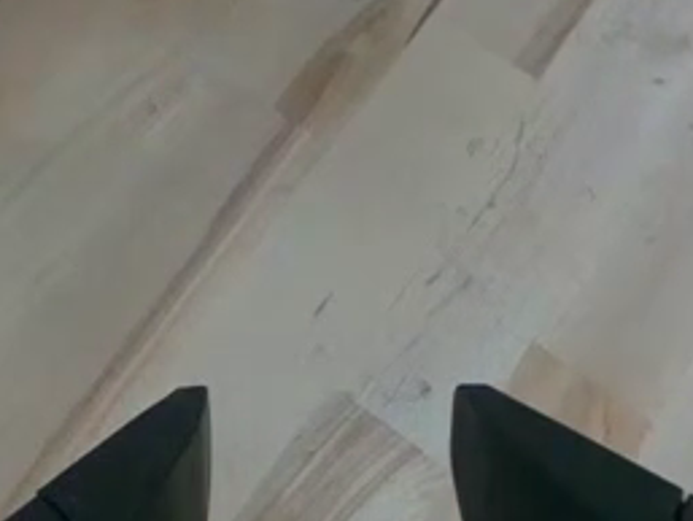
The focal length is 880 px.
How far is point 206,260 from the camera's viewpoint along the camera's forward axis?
0.268 m

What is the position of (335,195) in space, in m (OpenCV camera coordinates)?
(-0.004, -0.021, 0.281)

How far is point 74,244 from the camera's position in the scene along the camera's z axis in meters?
0.263

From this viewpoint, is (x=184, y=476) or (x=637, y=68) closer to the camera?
(x=184, y=476)

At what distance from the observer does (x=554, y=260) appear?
0.287 meters

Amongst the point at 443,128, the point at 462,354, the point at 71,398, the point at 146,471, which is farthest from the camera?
the point at 443,128

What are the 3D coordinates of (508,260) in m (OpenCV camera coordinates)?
(0.050, 0.000, 0.284)

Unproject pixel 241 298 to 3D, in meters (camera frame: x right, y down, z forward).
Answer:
(-0.033, 0.012, 0.267)

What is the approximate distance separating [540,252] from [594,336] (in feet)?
0.101

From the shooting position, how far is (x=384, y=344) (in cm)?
26.9

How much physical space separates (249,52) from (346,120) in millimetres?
40

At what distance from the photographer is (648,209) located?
297 millimetres

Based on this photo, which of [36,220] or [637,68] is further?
[637,68]

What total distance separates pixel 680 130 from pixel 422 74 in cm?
9.0

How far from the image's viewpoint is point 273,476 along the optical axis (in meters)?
0.252

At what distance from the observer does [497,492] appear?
93mm

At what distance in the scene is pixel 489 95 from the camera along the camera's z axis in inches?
11.85

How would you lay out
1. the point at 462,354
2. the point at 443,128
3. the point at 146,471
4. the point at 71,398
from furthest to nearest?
the point at 443,128 > the point at 462,354 > the point at 71,398 > the point at 146,471

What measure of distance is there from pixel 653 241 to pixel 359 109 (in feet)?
0.343

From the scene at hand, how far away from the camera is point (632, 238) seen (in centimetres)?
29.3

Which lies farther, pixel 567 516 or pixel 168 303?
pixel 168 303

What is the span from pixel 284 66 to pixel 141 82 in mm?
48

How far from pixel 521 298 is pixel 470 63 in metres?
0.083
